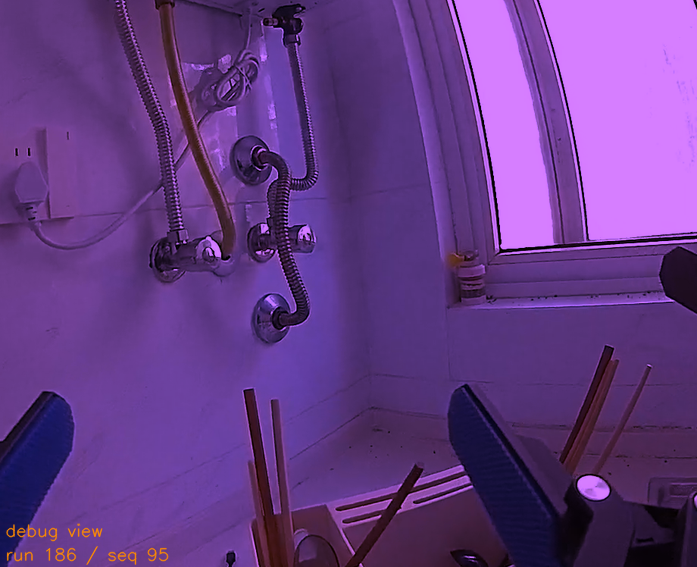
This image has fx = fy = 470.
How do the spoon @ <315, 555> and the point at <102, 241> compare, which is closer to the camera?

Measured from the camera, the closer of the spoon @ <315, 555> and the point at <102, 241> is the spoon @ <315, 555>.

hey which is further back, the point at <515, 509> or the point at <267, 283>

As for the point at <515, 509> and the point at <267, 283>, the farther away is the point at <267, 283>.

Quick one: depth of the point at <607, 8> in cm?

The point at <607, 8> has a depth from the camera of 56.6 centimeters.

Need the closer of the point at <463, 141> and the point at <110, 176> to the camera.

From the camera's viewpoint, the closer of the point at <463, 141> and the point at <110, 176> is the point at <110, 176>.

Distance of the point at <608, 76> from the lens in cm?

Looking through the camera, the point at <608, 76> is about 59.9 centimeters away.

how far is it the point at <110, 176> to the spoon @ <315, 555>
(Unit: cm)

Taking depth into account, the point at <110, 176> and the spoon @ <315, 555> are 37.8 centimeters apart.

